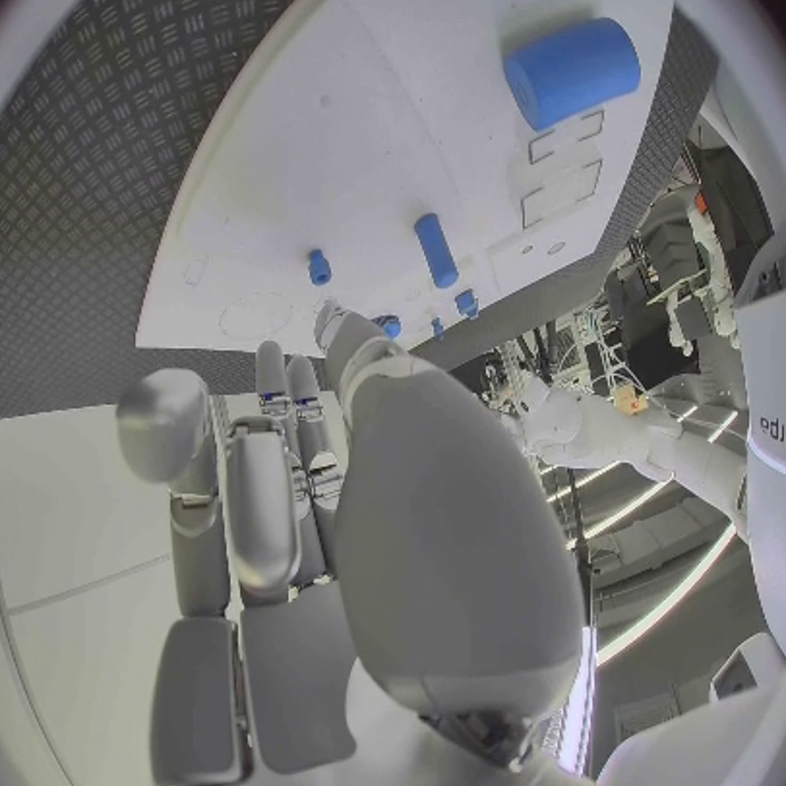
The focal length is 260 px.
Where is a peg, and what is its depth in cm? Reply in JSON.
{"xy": [438, 248], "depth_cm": 14.1}
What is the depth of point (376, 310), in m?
0.266
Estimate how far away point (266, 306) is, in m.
0.193
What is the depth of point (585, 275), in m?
0.344
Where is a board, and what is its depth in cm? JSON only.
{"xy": [366, 132], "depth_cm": 9.1}
